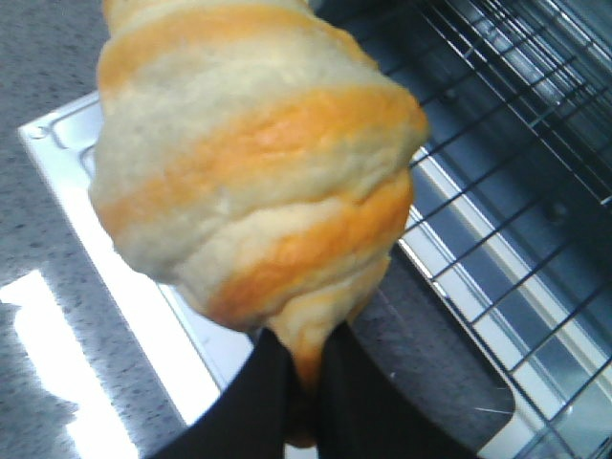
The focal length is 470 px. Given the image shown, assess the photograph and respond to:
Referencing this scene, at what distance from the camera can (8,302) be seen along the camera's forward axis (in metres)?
0.237

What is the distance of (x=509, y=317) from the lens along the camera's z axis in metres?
0.240

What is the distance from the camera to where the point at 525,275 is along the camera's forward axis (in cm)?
25.0

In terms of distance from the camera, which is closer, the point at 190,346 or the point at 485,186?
the point at 190,346

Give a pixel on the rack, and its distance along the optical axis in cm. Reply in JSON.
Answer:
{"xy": [516, 124], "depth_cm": 29.5}

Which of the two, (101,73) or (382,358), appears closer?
(101,73)

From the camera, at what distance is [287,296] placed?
108 millimetres

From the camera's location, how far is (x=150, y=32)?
11.6cm

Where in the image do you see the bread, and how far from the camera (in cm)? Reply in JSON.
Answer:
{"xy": [258, 162], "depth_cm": 10.4}

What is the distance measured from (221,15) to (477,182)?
196 mm

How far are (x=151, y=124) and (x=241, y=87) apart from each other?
0.077ft

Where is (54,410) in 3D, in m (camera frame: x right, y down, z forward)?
(-0.120, 0.090, 0.222)

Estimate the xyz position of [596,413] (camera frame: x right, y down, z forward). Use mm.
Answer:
(140, 95, 230)

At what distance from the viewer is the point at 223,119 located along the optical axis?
105 millimetres

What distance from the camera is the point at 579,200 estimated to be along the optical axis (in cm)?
27.8

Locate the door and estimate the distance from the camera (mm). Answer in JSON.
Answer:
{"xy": [144, 316], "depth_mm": 214}

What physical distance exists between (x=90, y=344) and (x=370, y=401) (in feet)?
0.663

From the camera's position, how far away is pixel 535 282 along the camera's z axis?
24.9cm

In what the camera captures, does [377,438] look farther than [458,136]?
No

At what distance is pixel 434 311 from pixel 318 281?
0.569 ft
